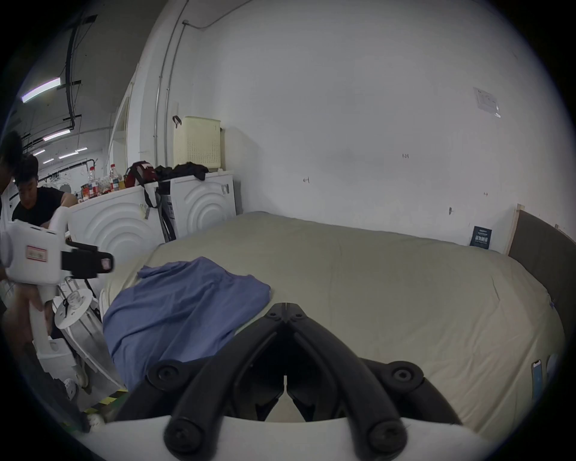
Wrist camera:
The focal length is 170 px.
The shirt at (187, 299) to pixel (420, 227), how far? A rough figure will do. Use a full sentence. The segment joining the shirt at (187, 299) and pixel (420, 227) has a length of 47 in.
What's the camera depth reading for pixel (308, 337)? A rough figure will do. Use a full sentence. Pixel (308, 337) sits 3 in from the camera.
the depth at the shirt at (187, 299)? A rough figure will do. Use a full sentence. The picture puts the shirt at (187, 299) at a depth of 16 in.
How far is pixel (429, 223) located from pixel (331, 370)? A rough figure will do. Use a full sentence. The actual distance between pixel (429, 223) and pixel (331, 370) is close to 45 in.
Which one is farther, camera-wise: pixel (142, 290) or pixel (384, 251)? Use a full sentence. Given pixel (142, 290) and pixel (384, 251), the farther one from the lens is pixel (384, 251).
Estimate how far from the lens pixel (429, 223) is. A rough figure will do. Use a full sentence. The range from the camera to pixel (429, 223) is 32 in.
